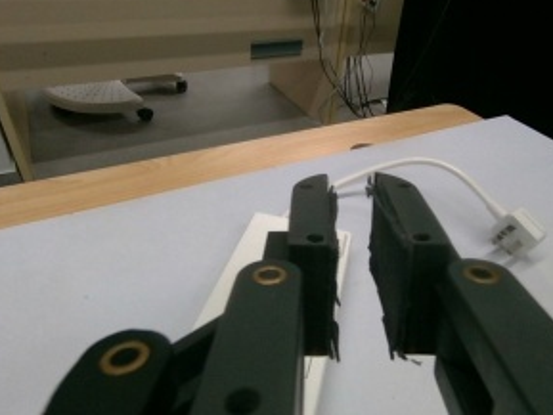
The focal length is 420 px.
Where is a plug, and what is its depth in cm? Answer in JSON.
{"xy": [517, 230], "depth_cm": 35.9}
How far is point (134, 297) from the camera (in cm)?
30.0
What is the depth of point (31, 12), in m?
1.102
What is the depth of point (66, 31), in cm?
117.0
